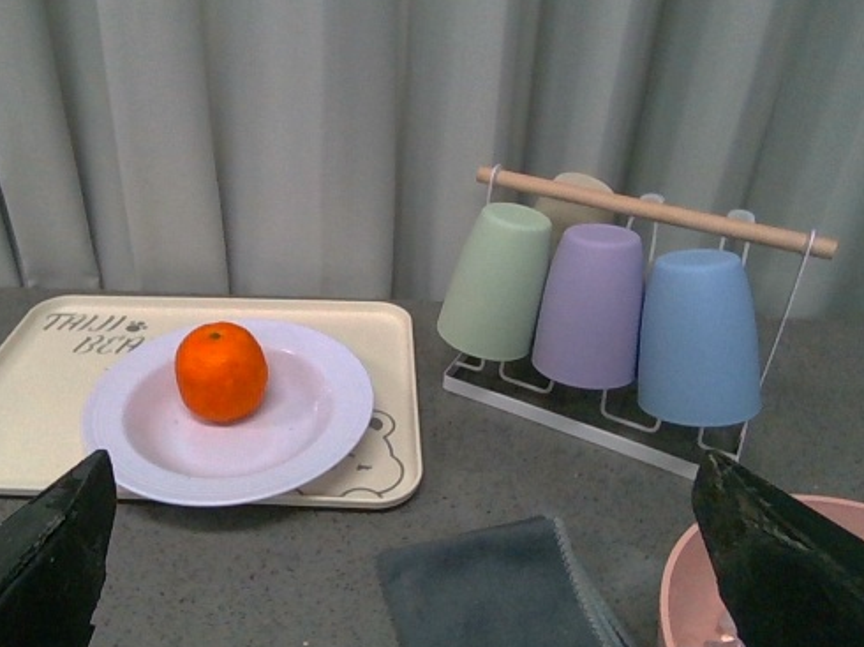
What would you say the width of the orange near (219,358) is? Roughly is fine. Tell me briefly.

It measures about 7 cm.

Is it the orange near (219,358) or the grey cloth near (510,637) that's farther from the camera? Tell me briefly.

My answer is the orange.

What depth would a depth sensor at the camera report for the cup rack near (607,420)? Roughly is fine. Tell me briefly.

It's 55 cm away.

